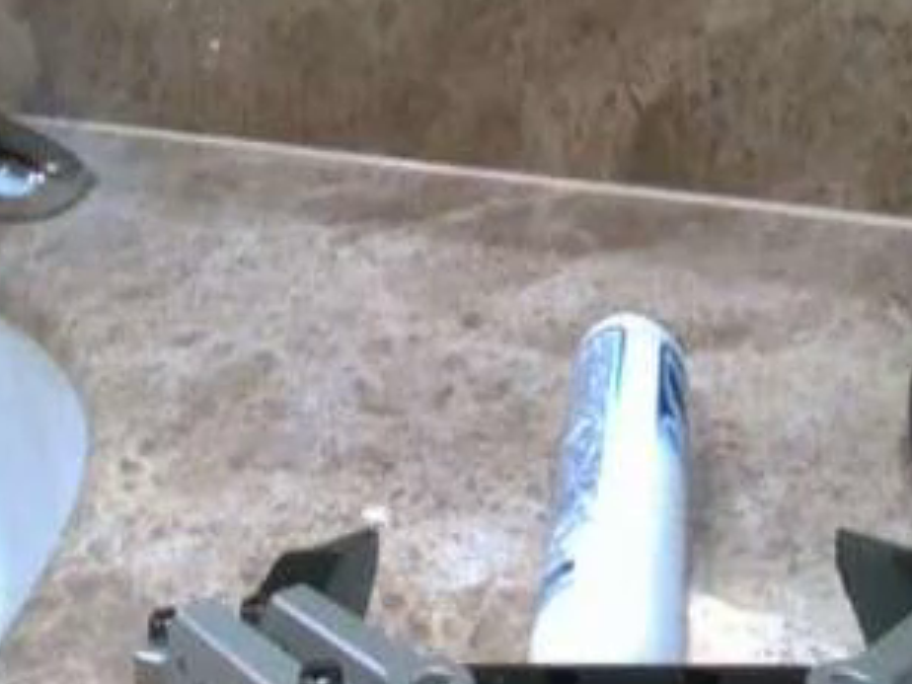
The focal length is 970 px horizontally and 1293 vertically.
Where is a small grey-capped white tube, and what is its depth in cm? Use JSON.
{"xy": [614, 596], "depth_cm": 23.5}
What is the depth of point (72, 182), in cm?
50.1
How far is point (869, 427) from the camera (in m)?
0.322
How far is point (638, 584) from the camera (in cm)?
24.0
